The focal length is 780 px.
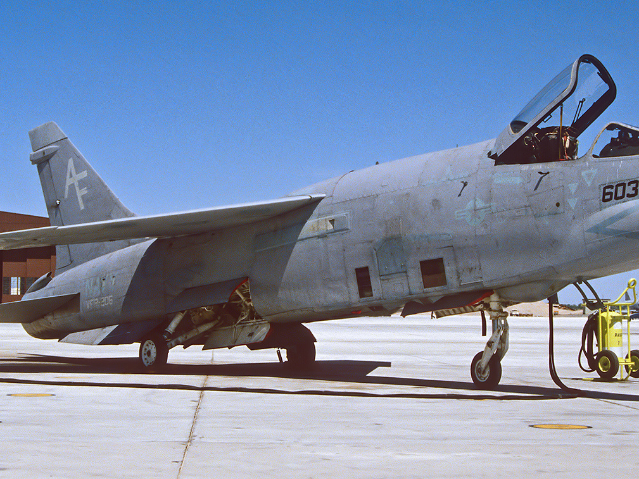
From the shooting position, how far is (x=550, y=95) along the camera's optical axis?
11206 mm

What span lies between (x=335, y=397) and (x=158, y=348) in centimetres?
515

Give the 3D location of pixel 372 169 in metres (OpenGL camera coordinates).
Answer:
(0.90, 1.20, -13.45)

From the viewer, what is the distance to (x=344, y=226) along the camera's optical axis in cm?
1293

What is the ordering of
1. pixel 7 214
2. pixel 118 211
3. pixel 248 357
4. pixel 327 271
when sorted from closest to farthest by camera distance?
pixel 327 271 → pixel 118 211 → pixel 248 357 → pixel 7 214

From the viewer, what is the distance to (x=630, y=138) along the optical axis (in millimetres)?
10586

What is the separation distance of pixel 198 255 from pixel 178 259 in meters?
0.51

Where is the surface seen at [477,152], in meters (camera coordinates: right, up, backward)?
(2.42, 1.32, -11.97)

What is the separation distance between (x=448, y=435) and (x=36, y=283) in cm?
1381

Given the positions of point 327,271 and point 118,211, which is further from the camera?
point 118,211

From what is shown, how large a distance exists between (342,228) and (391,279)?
4.18 ft

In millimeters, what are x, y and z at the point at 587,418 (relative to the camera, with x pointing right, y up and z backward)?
(2993, -2005, -8695)

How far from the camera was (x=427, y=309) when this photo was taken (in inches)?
476

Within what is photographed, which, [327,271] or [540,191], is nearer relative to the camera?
[540,191]

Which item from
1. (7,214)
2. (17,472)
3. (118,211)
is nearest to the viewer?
(17,472)

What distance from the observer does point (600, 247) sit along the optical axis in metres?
10.4

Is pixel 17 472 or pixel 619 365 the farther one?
pixel 619 365

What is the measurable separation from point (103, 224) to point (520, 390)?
7299 mm

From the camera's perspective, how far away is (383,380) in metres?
13.8

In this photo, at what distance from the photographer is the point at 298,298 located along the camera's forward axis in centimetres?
1336

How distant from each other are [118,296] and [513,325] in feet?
189

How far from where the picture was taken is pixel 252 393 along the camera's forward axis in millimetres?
11242

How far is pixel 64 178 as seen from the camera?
710 inches
